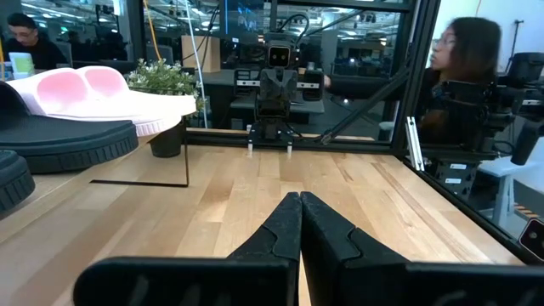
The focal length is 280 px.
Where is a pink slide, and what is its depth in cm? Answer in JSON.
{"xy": [82, 94], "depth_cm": 34.0}
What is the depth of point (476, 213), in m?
0.488
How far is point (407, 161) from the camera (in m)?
0.754
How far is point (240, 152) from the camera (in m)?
0.740
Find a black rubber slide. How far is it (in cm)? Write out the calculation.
Position in the image: (18, 185)
Opposite edges: (17, 155), (17, 204)
Apparent size = 204 - 155 = 49 px
True size: about 2.8 cm
Depth = focal length * true size / apparent size = 280 * 2.8 / 49 = 16.0 cm
